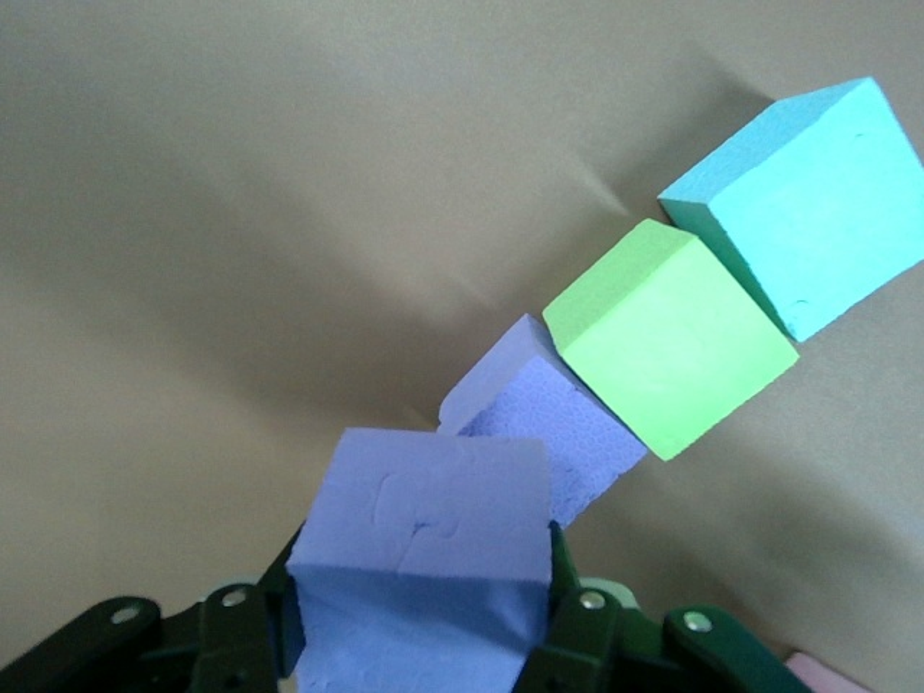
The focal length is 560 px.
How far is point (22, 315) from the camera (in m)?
0.260
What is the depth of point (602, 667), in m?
0.089
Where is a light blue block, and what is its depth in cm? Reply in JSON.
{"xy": [806, 202], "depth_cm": 17.4}
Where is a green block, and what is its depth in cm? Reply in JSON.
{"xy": [656, 325], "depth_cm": 19.1}
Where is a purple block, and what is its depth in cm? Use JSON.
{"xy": [422, 559], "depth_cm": 12.0}
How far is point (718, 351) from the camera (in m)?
0.194
